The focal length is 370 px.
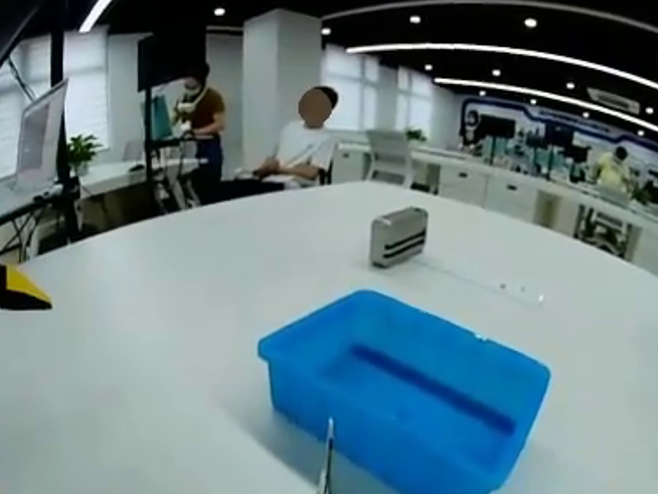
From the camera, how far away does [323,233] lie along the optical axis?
645 millimetres

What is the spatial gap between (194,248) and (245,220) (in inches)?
6.59

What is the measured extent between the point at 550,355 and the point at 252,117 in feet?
12.111

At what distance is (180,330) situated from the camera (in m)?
0.334

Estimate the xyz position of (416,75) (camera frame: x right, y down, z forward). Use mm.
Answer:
(1410, -2905, 5560)

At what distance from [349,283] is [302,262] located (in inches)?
3.50

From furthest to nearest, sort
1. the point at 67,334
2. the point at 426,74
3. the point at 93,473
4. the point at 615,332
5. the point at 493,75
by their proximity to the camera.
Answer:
the point at 426,74
the point at 493,75
the point at 615,332
the point at 67,334
the point at 93,473

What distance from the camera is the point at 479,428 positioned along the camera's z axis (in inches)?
8.83

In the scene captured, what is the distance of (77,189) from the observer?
75.3 centimetres

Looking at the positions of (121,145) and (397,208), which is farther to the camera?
(121,145)

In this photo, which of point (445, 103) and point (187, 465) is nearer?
point (187, 465)

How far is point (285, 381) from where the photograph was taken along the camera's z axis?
0.217 metres

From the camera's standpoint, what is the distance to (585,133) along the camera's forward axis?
14.080 feet

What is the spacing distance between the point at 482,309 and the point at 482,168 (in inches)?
89.69

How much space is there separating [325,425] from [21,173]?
0.972 meters

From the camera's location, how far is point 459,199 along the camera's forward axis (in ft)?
8.305

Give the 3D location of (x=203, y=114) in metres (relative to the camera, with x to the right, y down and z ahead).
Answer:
(-0.774, -0.882, 2.167)

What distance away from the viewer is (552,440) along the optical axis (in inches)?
8.40

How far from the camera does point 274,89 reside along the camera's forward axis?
332.9cm

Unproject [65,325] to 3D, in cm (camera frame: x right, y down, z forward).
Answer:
(-29.6, 7.1, 33.2)

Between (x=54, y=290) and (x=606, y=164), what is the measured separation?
479.9cm

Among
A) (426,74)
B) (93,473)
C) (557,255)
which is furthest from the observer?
(426,74)

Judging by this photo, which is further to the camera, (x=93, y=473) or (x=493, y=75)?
(x=493, y=75)
